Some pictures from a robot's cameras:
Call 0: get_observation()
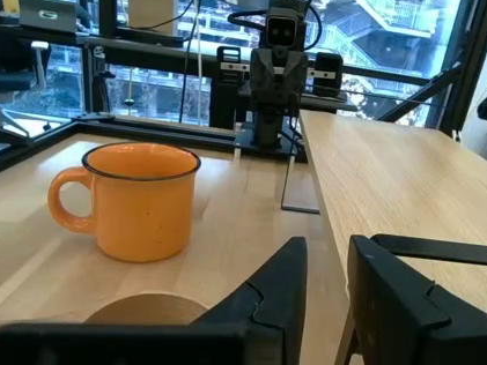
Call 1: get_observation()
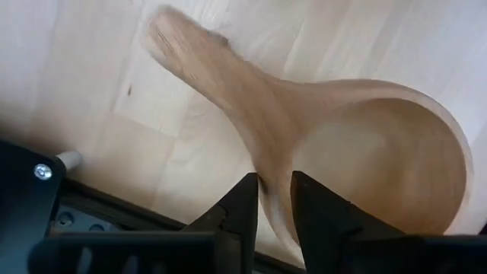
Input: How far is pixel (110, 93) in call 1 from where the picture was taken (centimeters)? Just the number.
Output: 16.7
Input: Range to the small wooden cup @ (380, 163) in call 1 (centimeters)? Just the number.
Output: 15.5
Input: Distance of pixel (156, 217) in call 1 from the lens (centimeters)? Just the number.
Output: 17.7
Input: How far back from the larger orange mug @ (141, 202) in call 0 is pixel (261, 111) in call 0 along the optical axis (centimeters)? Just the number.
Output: 36.9
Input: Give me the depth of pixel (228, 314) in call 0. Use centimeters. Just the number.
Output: 6.4
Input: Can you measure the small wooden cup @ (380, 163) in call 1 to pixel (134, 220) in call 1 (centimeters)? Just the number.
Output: 16.5
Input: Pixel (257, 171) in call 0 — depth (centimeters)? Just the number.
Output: 69.5
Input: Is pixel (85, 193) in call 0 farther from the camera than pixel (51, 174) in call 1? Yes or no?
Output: yes
